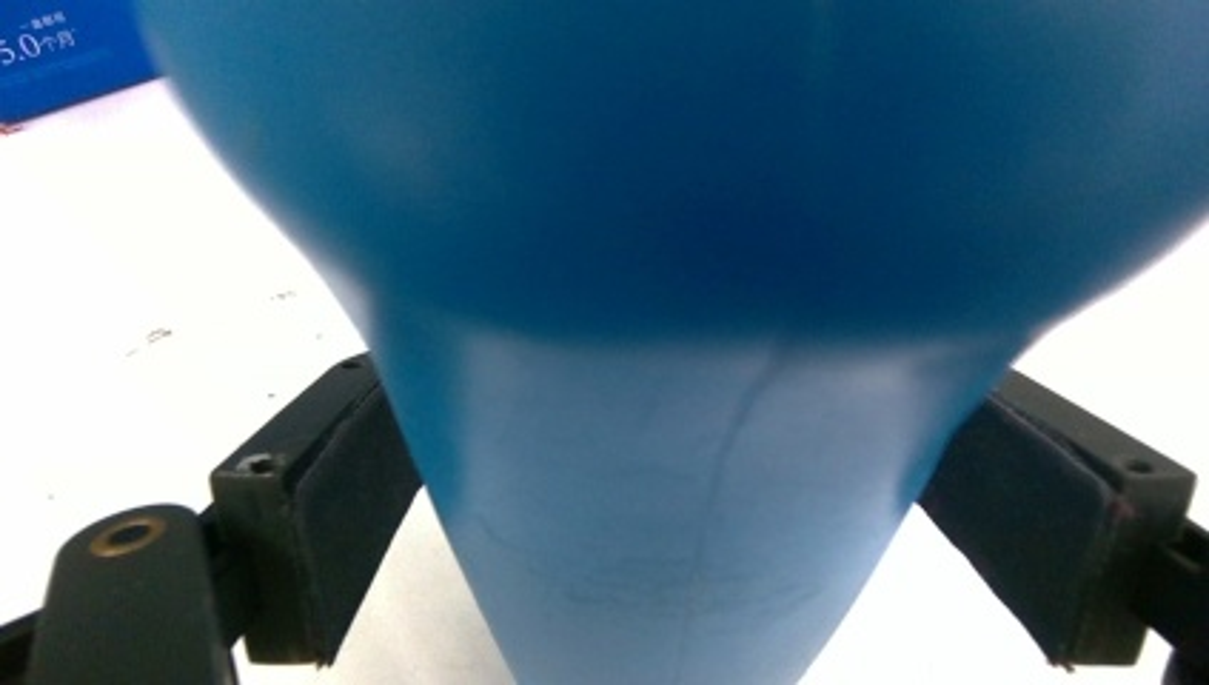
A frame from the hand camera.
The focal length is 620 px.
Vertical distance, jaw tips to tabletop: 7.6 cm
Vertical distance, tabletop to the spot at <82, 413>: 0.0 cm
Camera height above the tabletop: 16.8 cm
